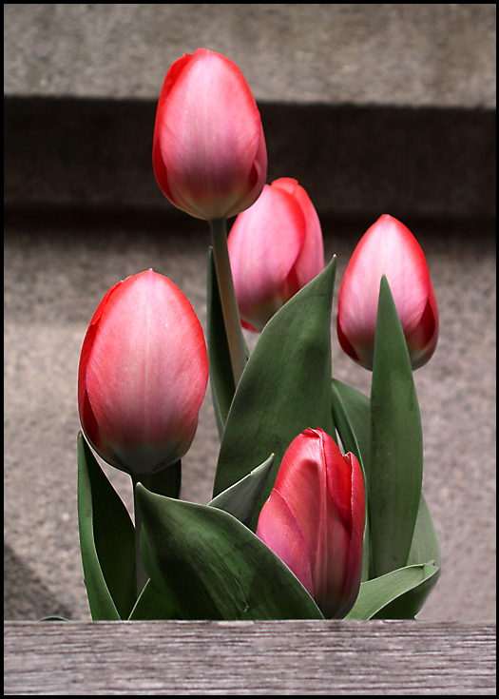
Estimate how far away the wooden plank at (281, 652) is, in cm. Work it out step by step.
Edge pixels: (3, 655), (494, 655)
Real size ≈ 16.0 cm
Apparent size = 494 − 3 = 491 px
Focal length ≈ 3310 px
Distance from the camera = focal length × real size / apparent size = 3310 × 16.0 / 491 = 107.9 cm
